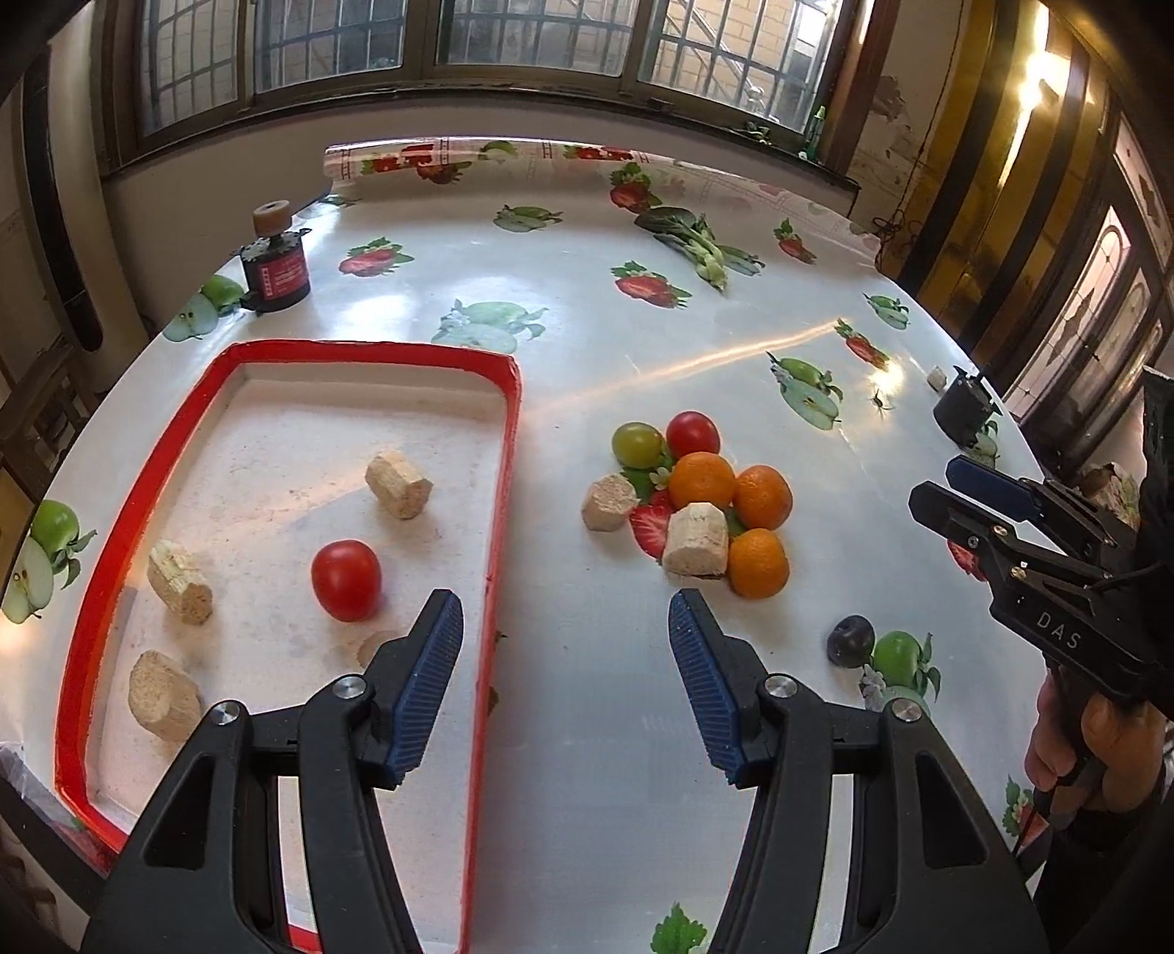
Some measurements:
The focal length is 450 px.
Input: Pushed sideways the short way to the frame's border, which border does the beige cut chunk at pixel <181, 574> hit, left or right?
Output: left
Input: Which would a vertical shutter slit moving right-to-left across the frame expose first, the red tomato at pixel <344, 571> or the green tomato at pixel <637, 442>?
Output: the green tomato
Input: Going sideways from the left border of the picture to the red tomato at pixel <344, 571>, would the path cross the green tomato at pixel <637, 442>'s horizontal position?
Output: no
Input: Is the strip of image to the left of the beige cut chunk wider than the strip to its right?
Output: no
